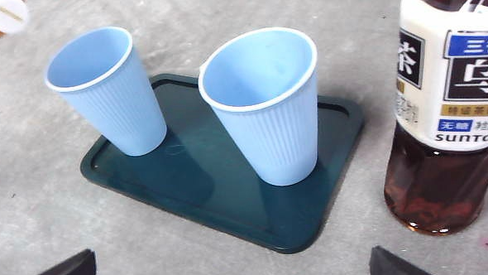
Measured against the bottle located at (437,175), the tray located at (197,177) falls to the left in the image.
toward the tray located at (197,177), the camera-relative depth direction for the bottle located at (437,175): farther
